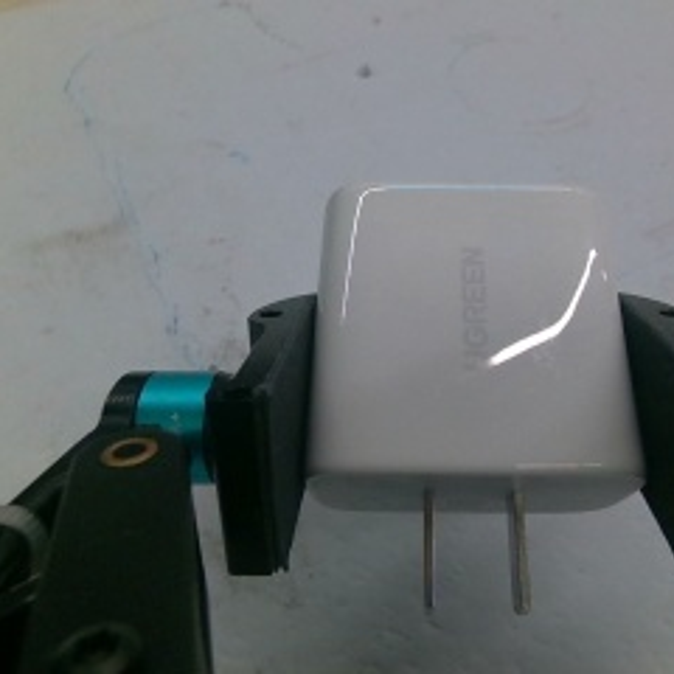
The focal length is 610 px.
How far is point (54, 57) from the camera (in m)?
0.213
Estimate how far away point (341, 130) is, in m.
0.195
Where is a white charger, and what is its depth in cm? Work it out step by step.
Position in the image: (473, 417)
Endpoints: (313, 398), (630, 398)
Span in the image = 630 - 313 = 317 px
True span ≈ 4.9 cm
Depth = focal length · true span / span in the image = 610 · 4.9 / 317 = 9.4 cm
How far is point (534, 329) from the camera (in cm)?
9.8
